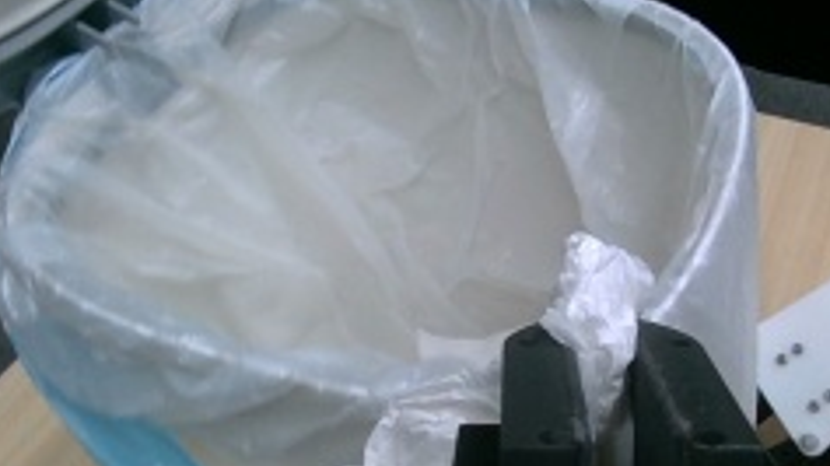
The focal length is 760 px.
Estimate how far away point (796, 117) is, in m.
1.52
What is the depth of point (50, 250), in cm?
20.5
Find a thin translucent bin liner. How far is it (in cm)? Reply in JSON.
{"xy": [313, 162], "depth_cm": 33.5}
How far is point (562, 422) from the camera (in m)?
0.08
